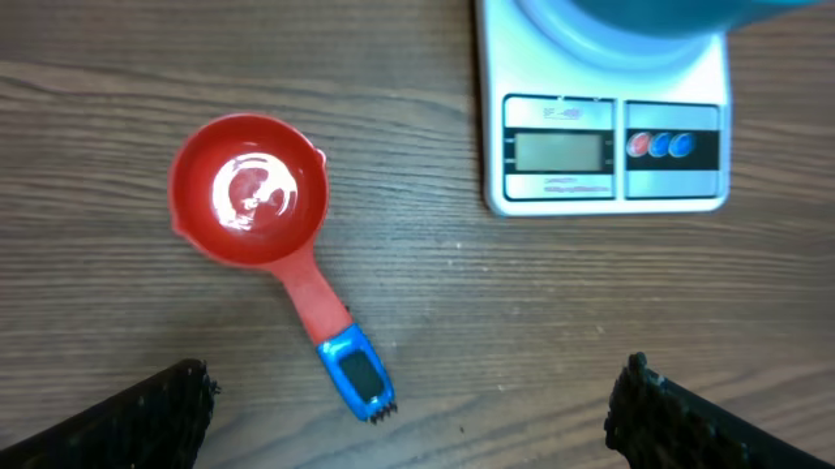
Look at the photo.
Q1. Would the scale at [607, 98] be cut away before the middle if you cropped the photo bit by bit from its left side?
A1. no

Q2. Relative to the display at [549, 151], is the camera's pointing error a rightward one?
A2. no

